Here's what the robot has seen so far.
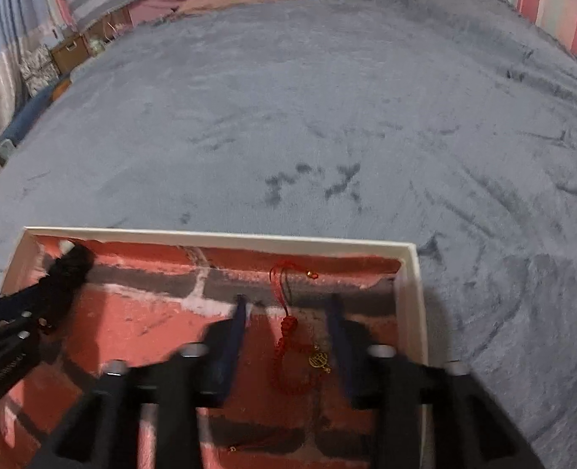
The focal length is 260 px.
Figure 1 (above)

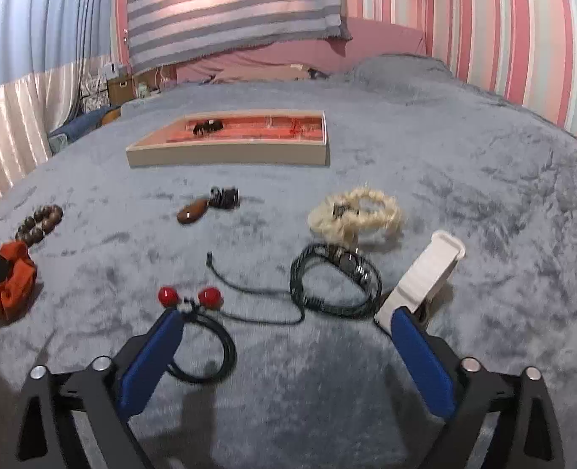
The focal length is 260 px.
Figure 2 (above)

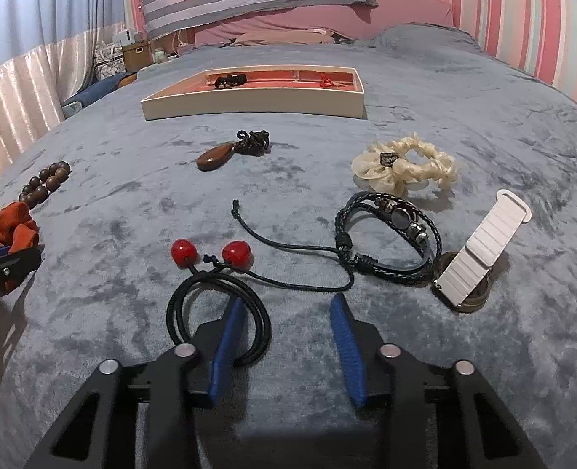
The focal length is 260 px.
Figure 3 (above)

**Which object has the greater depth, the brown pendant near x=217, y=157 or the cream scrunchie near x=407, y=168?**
brown pendant

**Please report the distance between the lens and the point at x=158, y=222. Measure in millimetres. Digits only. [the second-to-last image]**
246

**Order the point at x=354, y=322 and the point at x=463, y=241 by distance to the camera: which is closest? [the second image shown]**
point at x=354, y=322

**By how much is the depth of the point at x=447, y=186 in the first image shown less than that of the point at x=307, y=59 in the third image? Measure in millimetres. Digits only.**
527

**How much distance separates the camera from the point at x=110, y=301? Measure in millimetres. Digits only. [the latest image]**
118

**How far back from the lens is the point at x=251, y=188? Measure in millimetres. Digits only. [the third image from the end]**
187

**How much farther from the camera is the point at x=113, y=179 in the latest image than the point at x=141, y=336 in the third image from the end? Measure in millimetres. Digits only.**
81

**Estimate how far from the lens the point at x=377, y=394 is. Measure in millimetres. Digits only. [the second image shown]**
125

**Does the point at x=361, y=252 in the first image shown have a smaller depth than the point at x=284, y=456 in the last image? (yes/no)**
No

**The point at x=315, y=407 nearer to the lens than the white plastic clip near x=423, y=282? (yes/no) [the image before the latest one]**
Yes

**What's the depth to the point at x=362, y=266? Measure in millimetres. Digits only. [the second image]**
195

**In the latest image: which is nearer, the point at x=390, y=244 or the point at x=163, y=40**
point at x=390, y=244

